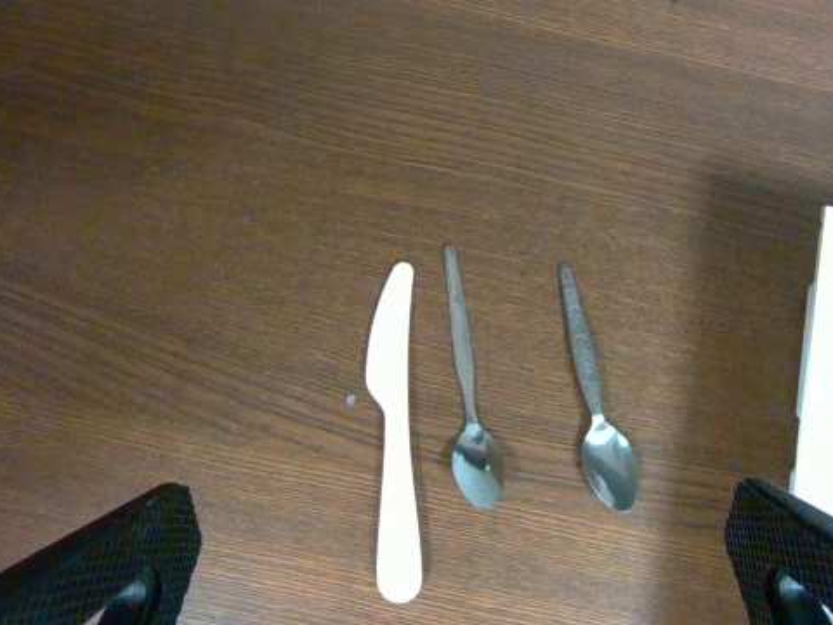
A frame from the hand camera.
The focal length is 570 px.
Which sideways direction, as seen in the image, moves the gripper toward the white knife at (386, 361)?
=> left
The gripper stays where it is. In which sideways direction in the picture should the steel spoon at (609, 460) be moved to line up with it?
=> left
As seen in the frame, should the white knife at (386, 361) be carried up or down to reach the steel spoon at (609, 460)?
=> down
